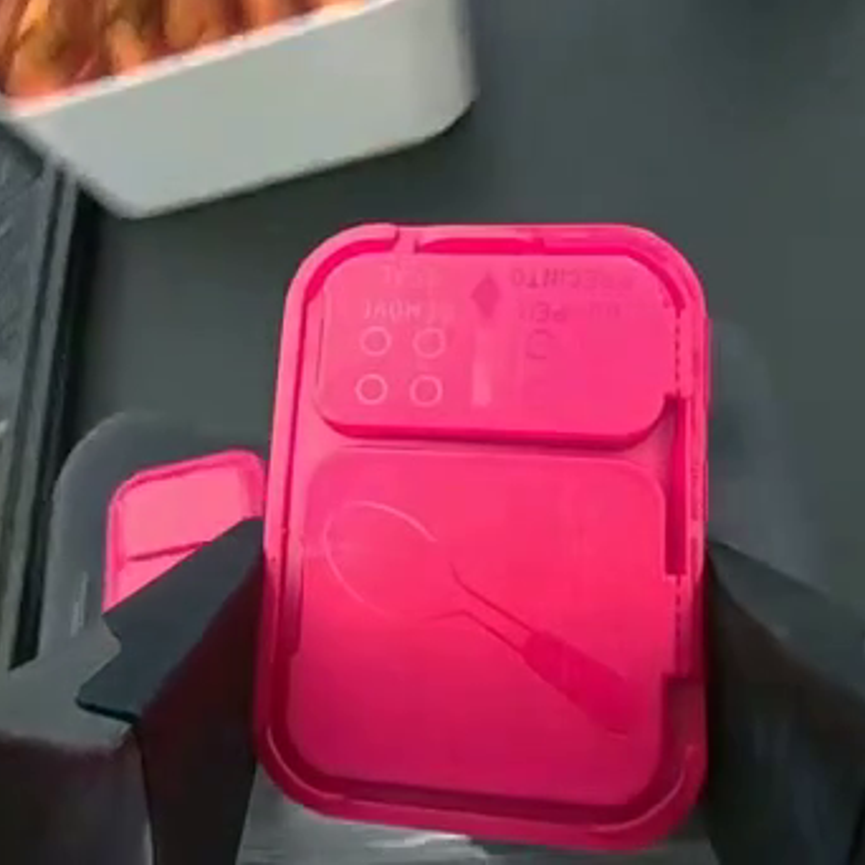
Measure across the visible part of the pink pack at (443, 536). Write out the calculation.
Physical span: about 4.6 cm
Edge pixels: (267, 535), (702, 538)
Span in the image = sqrt((702 - 267)^2 + (538 - 535)^2) = 435 px
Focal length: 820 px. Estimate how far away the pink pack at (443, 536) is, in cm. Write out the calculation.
Distance from the camera = focal length * physical span / span in the image = 820 * 4.6 / 435 = 8.7 cm
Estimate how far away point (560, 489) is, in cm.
8.5
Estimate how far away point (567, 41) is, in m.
0.36
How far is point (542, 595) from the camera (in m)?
0.08
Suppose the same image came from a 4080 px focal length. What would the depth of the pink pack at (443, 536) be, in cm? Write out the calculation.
Distance from the camera = focal length * physical span / span in the image = 4080 * 4.6 / 435 = 43.1 cm
